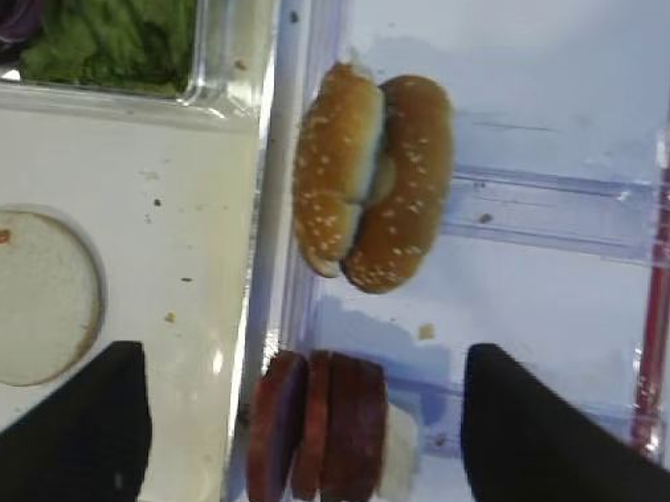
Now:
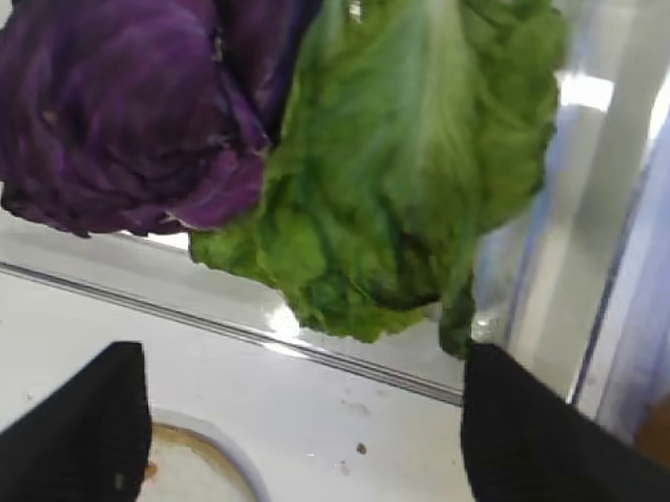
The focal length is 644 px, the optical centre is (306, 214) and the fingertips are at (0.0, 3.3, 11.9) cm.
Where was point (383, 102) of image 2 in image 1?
out of view
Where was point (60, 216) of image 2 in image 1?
out of view
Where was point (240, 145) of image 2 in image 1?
out of view
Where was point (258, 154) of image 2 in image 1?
out of view
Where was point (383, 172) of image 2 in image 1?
out of view
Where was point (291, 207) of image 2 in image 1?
[68, 10]
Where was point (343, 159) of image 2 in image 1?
out of view
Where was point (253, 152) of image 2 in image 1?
out of view
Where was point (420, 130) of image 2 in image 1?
out of view
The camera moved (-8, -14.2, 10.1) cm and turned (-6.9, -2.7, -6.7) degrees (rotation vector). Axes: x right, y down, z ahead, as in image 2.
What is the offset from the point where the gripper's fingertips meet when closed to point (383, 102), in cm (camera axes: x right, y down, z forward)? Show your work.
In image 1: out of view, so can't triangulate
Depth by eye ≈ 19.8 cm
Right of the camera = (x − centre x) × depth ÷ focal length = (383 − 306) × 19.8 ÷ 644 = 2.4 cm
Down from the camera = (y − centre y) × depth ÷ focal length = (102 − 214) × 19.8 ÷ 644 = -3.4 cm
From the fingertips = (right, down, depth) − fingertips = (2.4, -3.4, 19.8) − (0.0, 3.3, 11.9) = (2.4, -6.7, 7.9) cm
Would the fingertips close on that exact spot? no
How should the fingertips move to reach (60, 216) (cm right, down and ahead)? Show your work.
In image 1: out of view, so can't triangulate
Depth by eye ≈ 21.7 cm
Right of the camera = (x − centre x) × depth ÷ focal length = (60 − 306) × 21.7 ÷ 644 = -8.3 cm
Down from the camera = (y − centre y) × depth ÷ focal length = (216 − 214) × 21.7 ÷ 644 = 0.1 cm
From the fingertips = (right, down, depth) − fingertips = (-8.3, 0.1, 21.7) − (0.0, 3.3, 11.9) = (-8.3, -3.2, 9.8) cm
Would the fingertips close on that exact spot? no
